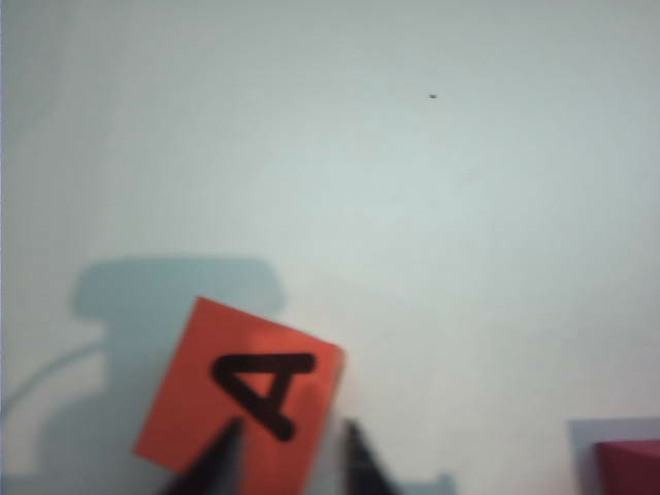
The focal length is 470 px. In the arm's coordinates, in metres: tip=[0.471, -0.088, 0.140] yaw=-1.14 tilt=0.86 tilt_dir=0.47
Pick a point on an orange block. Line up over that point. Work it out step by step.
Orange block: pixel (238, 402)
Where the gripper would land: (312, 432)
Offset right in the picture: about -0.022 m
Offset up in the picture: about 0.008 m
Picture right, in the arm's axes = (cos(yaw), sin(yaw)) = (cos(-1.14), sin(-1.14)) = (0.418, -0.909)
Picture up, in the arm's axes = (-sin(yaw), cos(yaw)) = (0.909, 0.418)
Move = offset right * picture right + offset up * picture up = -0.022 * (0.418, -0.909) + 0.008 * (0.909, 0.418) = (-0.002, 0.023) m
New position = tip + move = (0.471, -0.088) + (-0.002, 0.023) = (0.469, -0.065) m
Distance to move = sqrt((-0.002)^2 + 0.023^2) = 0.023 m
Lined up before the move (within 0.02 m)? 0.023 >= 0.02, so no
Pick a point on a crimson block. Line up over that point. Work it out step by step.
Crimson block: pixel (628, 465)
Where the gripper would land: (312, 432)
Offset right in the picture: about 0.106 m
Offset up in the picture: about -0.009 m
Picture right, in the arm's axes = (cos(yaw), sin(yaw)) = (cos(-1.14), sin(-1.14)) = (0.418, -0.909)
Picture up, in the arm's axes = (-sin(yaw), cos(yaw)) = (0.909, 0.418)
Move = offset right * picture right + offset up * picture up = 0.106 * (0.418, -0.909) + (-0.009) * (0.909, 0.418) = (0.036, -0.100) m
New position = tip + move = (0.471, -0.088) + (0.036, -0.100) = (0.507, -0.188) m
Distance to move = sqrt(0.036^2 + (-0.100)^2) = 0.106 m
Lined up before the move (within 0.02 m)? 0.106 >= 0.02, so no
